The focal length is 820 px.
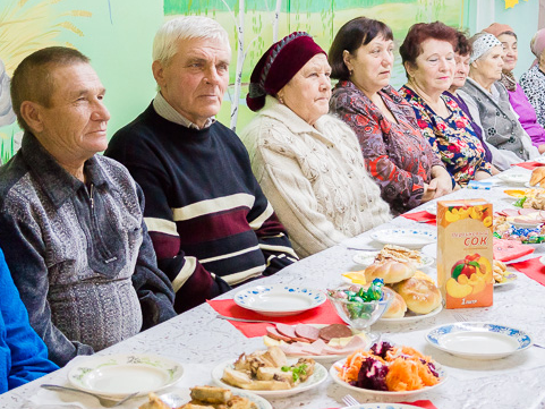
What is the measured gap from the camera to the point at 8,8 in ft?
8.59

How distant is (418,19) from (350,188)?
310 cm

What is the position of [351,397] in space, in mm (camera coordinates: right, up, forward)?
(129, -313, 1358)

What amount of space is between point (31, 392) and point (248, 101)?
7.15 ft

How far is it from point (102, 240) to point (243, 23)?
203 centimetres

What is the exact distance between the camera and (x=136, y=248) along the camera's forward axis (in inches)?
89.4

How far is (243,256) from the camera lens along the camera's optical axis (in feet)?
9.04

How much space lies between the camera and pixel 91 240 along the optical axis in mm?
2134

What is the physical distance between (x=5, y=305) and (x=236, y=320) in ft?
1.64

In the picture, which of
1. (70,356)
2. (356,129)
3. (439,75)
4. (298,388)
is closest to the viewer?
(298,388)

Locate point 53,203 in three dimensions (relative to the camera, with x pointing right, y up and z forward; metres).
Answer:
(-0.55, 0.00, 2.05)

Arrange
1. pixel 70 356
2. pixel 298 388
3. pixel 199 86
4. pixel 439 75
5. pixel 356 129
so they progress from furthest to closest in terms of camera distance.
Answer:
pixel 439 75 > pixel 356 129 > pixel 199 86 > pixel 70 356 > pixel 298 388

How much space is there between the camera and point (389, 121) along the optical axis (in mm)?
4014

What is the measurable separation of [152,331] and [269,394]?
469 millimetres

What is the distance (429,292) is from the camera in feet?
5.85

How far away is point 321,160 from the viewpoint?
3244mm

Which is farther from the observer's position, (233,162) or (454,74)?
(454,74)

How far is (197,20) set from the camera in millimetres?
2764

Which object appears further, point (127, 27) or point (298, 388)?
point (127, 27)

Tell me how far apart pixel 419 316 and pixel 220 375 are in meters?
0.54

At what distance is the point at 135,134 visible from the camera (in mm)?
2595

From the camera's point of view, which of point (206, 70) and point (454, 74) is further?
point (454, 74)

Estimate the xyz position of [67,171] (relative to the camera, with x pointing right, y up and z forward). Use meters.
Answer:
(-0.53, 0.08, 2.11)
